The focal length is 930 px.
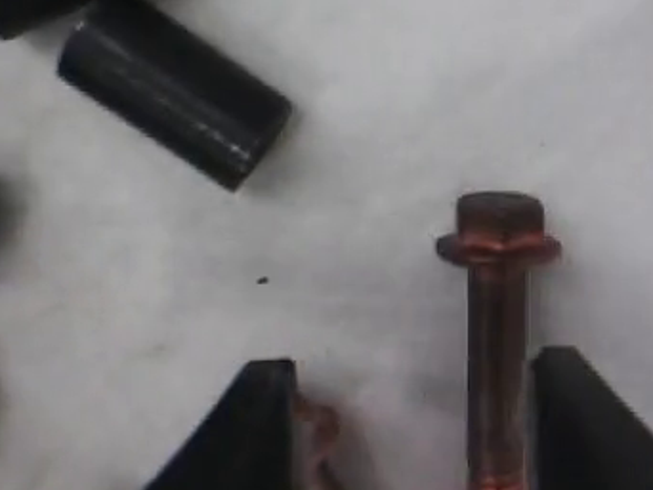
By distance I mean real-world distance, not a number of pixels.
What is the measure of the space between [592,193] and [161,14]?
7.4 centimetres

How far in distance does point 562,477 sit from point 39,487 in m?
0.100

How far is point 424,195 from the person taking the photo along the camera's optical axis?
5.93 inches

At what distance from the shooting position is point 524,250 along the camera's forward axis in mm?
145

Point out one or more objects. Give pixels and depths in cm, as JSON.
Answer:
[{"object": "sleeve", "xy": [176, 86], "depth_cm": 14.0}]

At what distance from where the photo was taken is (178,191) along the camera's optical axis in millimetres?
151

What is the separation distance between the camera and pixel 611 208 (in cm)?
15.0

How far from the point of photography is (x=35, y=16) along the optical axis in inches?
5.58

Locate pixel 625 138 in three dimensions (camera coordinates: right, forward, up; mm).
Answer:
(48, 147, 17)

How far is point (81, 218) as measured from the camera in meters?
0.151

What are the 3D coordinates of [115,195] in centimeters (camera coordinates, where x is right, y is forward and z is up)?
(-3.3, 15.1, 0.8)

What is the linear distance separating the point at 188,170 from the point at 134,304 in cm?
2.2

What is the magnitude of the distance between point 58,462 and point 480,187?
8.0cm

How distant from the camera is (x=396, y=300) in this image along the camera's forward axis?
15.4 centimetres

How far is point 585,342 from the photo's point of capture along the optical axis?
156 millimetres
